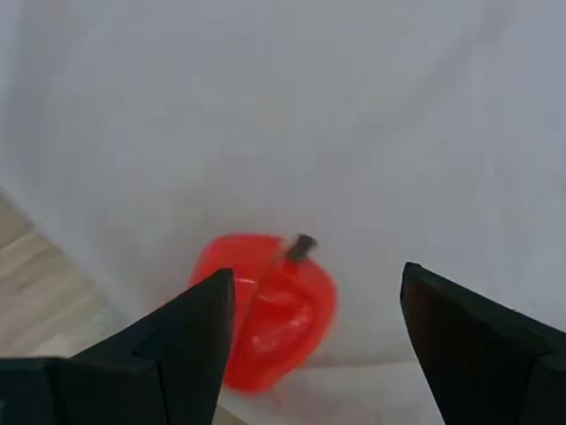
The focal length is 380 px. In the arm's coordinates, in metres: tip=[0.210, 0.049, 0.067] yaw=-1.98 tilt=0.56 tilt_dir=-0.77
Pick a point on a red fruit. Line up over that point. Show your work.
Red fruit: pixel (267, 309)
Spot straight below the gripper: (285, 282)
Gap right in the picture ~ -0.007 m
Gap up in the picture ~ -0.011 m
Picture right, in the arm's axes = (cos(yaw), sin(yaw)) = (cos(-1.98), sin(-1.98)) = (-0.398, -0.917)
Picture up, in the arm's axes = (-sin(yaw), cos(yaw)) = (0.917, -0.398)
Move = gap right * picture right + gap up * picture up = -0.007 * (-0.398, -0.917) + (-0.011) * (0.917, -0.398) = (-0.007, 0.011) m
Target = tip + move = (0.210, 0.049) + (-0.007, 0.011) = (0.203, 0.060) m
Distance to move = sqrt((-0.007)**2 + 0.011**2) = 0.013 m
Lined up before the move (within 0.02 m)? 0.013 < 0.02, so yes
